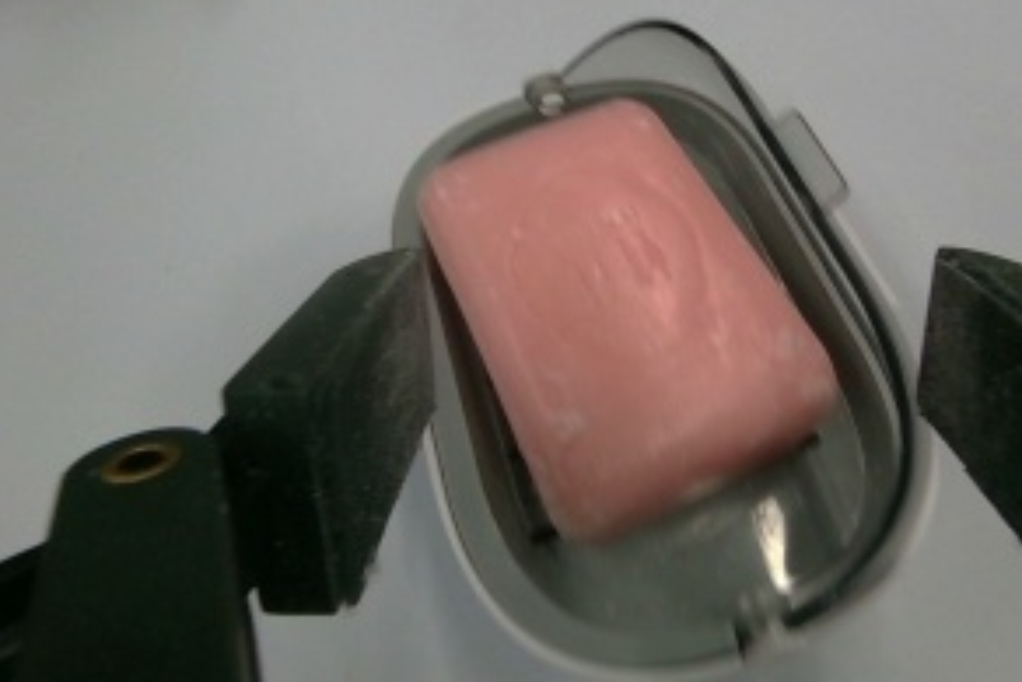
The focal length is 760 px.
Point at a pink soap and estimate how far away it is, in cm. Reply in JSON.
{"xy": [631, 306], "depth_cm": 13.2}
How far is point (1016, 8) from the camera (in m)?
0.247
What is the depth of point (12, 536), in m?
0.181
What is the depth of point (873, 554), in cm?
12.0
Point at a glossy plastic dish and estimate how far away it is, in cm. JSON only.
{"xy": [859, 351], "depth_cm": 13.6}
